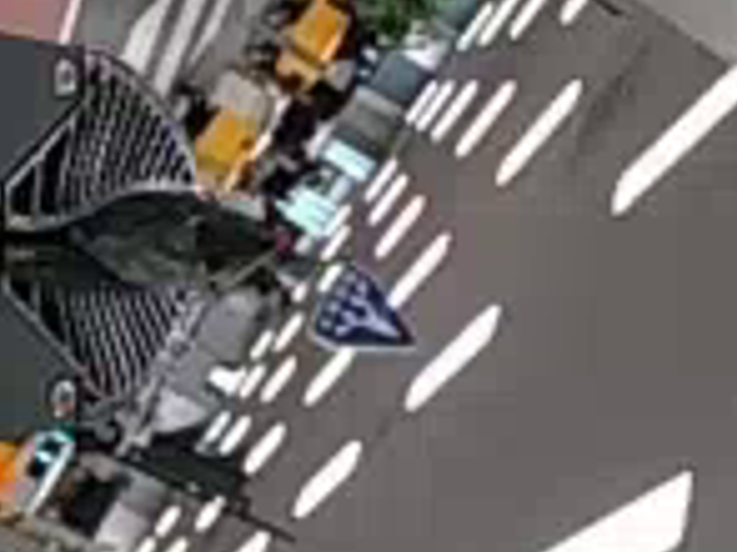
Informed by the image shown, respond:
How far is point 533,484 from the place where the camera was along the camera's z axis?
4546 mm

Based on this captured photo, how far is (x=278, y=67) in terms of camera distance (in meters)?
10.30

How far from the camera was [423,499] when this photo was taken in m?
5.72

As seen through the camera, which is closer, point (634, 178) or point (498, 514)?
point (498, 514)

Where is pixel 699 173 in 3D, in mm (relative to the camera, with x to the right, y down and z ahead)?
(1481, -460, 4690)

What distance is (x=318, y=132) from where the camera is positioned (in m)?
10.55

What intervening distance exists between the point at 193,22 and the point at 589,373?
13.353ft

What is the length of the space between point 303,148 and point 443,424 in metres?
4.94

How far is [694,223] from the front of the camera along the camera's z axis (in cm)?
446.4

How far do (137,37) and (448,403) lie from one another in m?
2.69

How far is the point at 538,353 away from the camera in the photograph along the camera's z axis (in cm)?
533.1

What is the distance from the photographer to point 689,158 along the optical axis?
16.115 ft

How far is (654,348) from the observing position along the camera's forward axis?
4.14m

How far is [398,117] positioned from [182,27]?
149.90 inches

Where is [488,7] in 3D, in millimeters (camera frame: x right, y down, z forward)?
(1244, -2744, 10944)

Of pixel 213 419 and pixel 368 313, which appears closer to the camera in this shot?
pixel 368 313
